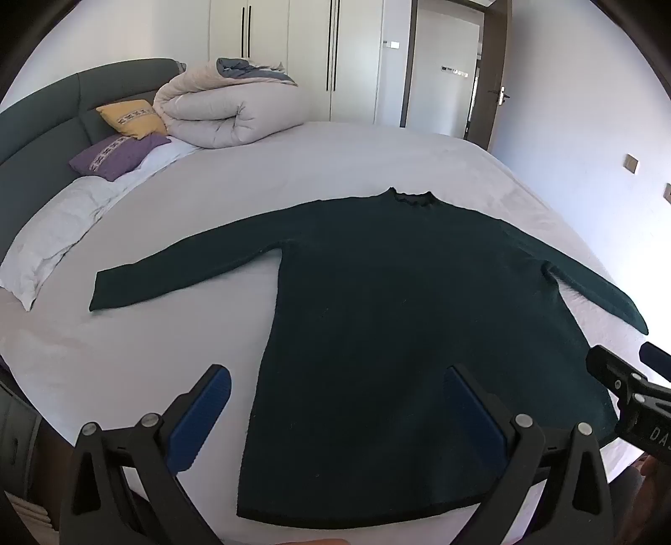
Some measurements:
### Distance of the white bed at (336, 159) from the lens?
~72.6 cm

### i need the depth for the spot at pixel (464, 84)
~224.6 cm

### distance from camera to the spot at pixel (287, 469)?
~16.0 cm

### How much is the distance from the white bed at (336, 159) to the spot at pixel (459, 225)?
~47.0 cm

